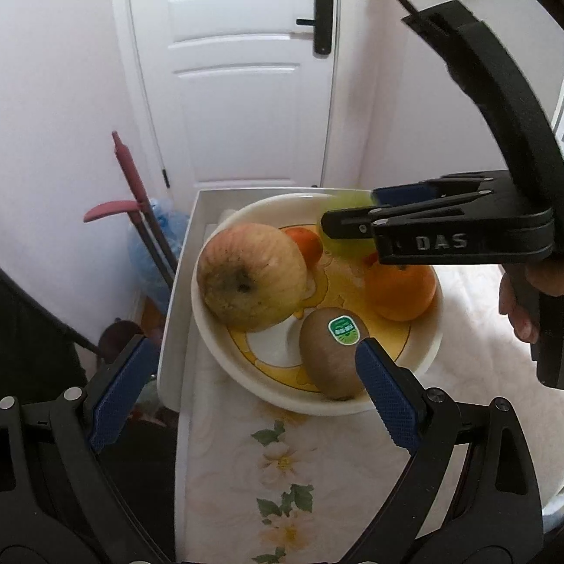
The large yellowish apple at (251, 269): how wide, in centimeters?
Roughly 6.6cm
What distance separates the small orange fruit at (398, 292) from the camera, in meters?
Roughly 0.166m
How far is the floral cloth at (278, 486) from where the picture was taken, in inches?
Roughly 5.0in
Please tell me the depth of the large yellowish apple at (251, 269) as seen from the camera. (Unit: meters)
Roughly 0.149m
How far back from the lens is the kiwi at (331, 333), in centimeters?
Roughly 15.1cm
